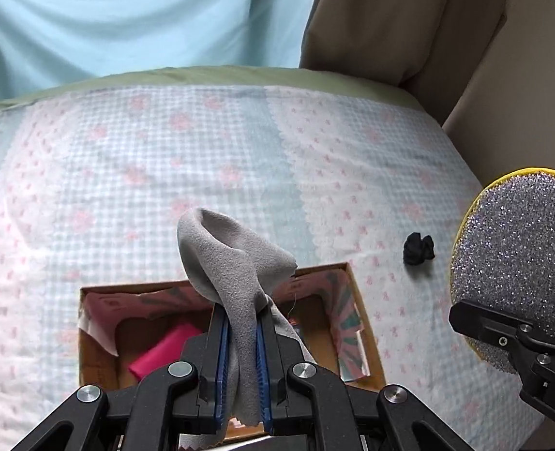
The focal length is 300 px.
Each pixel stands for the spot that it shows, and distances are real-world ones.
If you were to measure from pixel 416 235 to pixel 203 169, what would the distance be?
15.31 inches

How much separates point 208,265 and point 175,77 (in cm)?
68.1

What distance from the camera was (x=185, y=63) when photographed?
87.0cm

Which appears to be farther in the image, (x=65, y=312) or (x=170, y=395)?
(x=65, y=312)

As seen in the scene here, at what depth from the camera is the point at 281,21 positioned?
809mm

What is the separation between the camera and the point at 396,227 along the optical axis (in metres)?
0.533

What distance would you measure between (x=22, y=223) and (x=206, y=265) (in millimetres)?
488

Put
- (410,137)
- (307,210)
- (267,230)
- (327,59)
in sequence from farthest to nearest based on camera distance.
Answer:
(327,59), (410,137), (307,210), (267,230)

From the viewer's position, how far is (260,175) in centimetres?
52.6

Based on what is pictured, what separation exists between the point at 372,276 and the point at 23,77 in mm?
1209

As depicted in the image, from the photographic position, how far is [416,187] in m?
0.602

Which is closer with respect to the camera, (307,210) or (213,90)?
(307,210)

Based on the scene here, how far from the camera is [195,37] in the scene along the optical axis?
31.37 inches

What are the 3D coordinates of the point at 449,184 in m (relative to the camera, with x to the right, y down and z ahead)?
(0.422, -0.103, 0.638)

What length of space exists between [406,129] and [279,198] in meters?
0.442

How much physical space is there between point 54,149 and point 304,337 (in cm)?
58.3

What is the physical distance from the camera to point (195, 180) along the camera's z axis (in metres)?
0.489

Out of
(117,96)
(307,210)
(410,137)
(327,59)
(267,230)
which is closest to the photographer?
(267,230)

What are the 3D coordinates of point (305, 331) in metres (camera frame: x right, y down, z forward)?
(0.041, 0.146, 0.397)

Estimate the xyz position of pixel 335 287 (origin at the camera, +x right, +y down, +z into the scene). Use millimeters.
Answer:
(77, 81, 385)

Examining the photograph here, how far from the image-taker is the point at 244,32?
83.1 cm

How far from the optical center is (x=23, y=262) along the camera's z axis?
34.6cm
